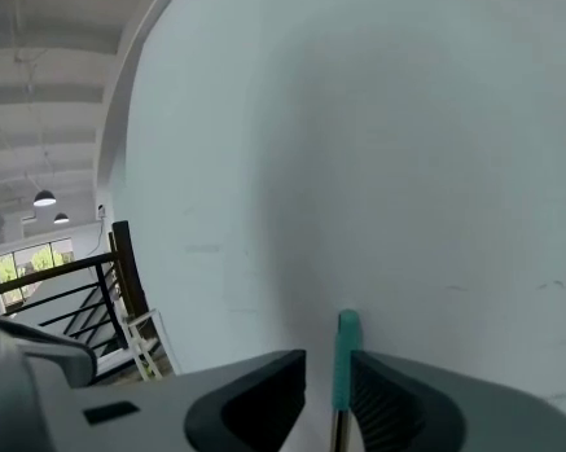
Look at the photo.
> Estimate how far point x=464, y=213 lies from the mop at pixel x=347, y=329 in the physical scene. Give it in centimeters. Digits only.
13.1
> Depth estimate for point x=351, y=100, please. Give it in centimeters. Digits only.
14.7
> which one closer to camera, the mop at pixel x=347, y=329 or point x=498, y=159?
point x=498, y=159
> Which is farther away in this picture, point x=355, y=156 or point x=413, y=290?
point x=355, y=156
